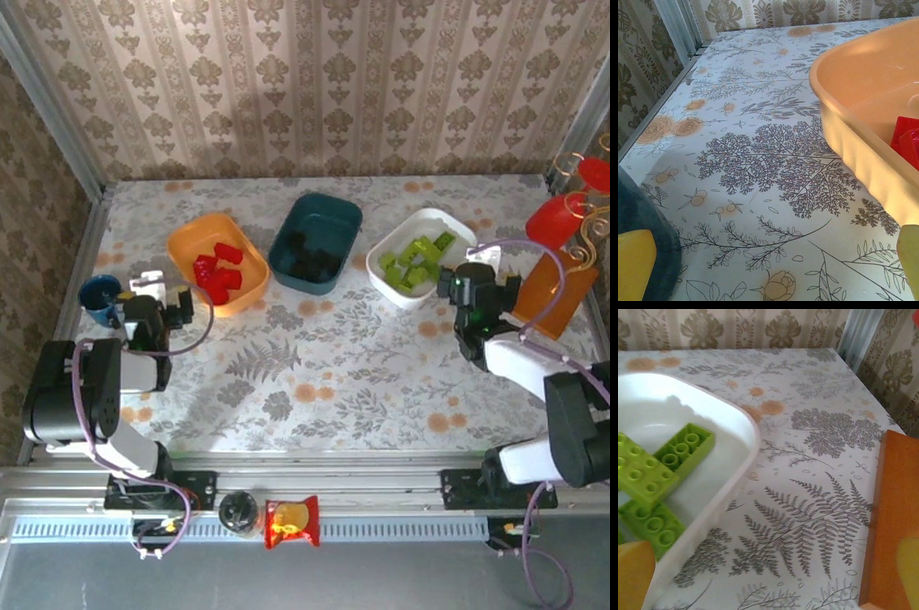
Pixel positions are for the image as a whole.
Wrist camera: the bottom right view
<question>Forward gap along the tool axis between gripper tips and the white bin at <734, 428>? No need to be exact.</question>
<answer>About 16 cm</answer>
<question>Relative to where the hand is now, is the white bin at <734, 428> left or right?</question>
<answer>Left</answer>
